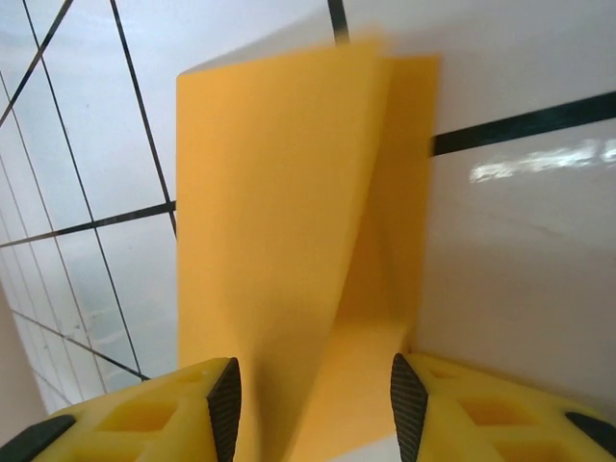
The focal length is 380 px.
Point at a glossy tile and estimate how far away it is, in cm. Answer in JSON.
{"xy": [80, 249], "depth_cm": 26.0}
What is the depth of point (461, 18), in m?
0.07
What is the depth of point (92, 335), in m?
0.30
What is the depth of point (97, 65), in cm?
16.8
